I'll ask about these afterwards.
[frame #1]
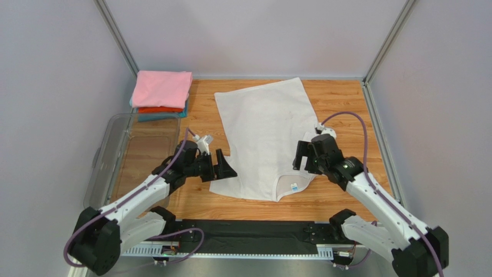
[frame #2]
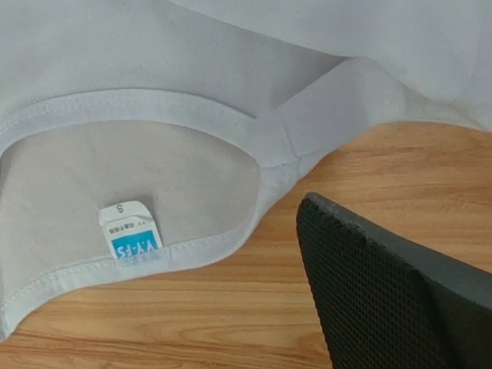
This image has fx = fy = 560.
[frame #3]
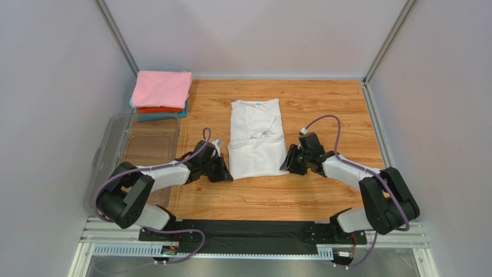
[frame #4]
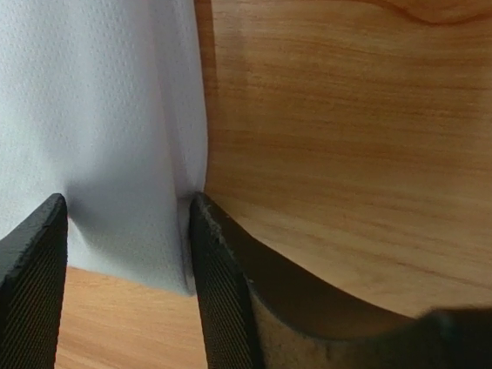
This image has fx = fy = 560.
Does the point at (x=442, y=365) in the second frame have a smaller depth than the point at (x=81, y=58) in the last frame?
yes
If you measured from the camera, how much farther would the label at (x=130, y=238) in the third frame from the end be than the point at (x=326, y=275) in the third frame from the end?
approx. 12.9 cm
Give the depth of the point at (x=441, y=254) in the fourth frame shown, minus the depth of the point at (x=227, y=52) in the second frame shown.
-10.0 cm
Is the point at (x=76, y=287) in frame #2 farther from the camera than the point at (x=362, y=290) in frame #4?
yes
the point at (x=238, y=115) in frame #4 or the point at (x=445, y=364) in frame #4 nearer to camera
the point at (x=445, y=364) in frame #4
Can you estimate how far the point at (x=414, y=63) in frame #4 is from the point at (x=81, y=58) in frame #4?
approx. 7.2 cm
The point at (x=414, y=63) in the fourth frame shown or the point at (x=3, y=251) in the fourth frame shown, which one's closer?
the point at (x=3, y=251) in the fourth frame shown
